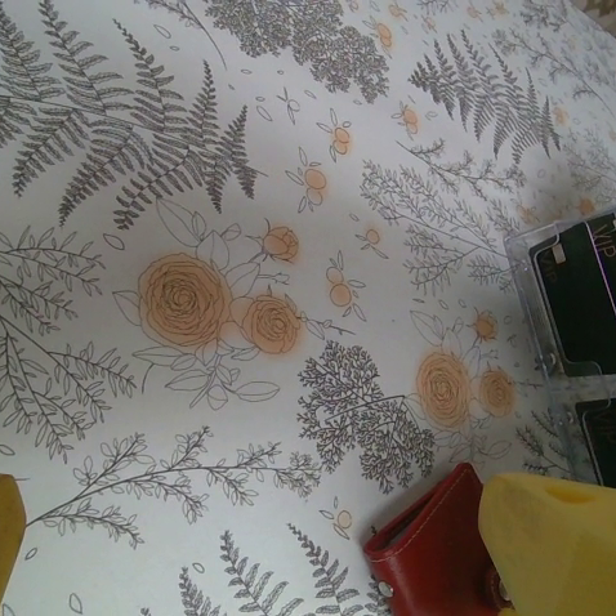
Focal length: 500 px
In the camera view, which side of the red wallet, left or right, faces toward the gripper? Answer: Left.
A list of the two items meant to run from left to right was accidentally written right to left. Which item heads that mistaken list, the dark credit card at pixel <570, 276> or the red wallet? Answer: The dark credit card.
